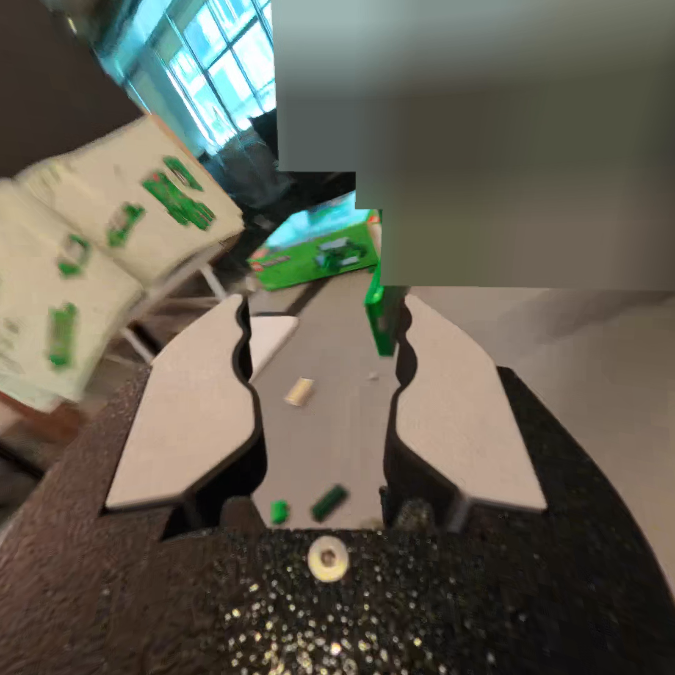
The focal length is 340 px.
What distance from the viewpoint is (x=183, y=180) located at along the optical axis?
46.7 centimetres

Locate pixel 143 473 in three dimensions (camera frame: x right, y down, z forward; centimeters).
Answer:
(-3.7, 2.6, 6.5)

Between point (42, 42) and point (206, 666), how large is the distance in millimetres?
644

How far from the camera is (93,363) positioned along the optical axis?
1.115ft

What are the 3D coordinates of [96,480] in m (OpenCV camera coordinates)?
(-0.045, 0.026, 0.063)

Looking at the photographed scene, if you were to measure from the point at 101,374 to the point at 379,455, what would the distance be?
3.201 m

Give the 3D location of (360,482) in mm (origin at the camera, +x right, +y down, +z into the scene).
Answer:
(18, 118, 289)

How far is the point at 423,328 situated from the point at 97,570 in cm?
9.2

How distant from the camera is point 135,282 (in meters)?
0.374

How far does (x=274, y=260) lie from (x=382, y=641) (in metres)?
0.633

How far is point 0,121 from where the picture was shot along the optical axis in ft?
1.162

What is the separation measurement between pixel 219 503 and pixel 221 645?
26 millimetres

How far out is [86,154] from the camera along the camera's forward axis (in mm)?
397

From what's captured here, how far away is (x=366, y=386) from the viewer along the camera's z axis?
0.369 m

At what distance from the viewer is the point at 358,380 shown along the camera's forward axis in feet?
1.258

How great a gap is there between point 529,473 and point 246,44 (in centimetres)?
613.5

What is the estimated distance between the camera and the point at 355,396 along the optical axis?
36.4 centimetres

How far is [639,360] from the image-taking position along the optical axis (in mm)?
267
